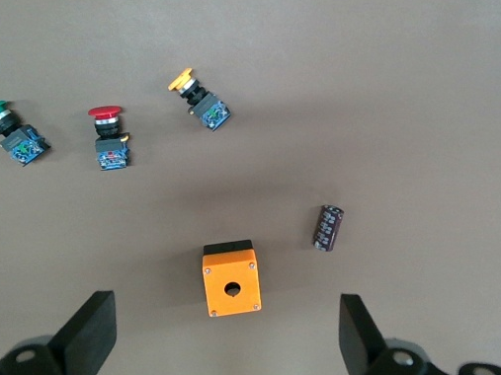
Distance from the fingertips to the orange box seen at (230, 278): 35.9 cm.
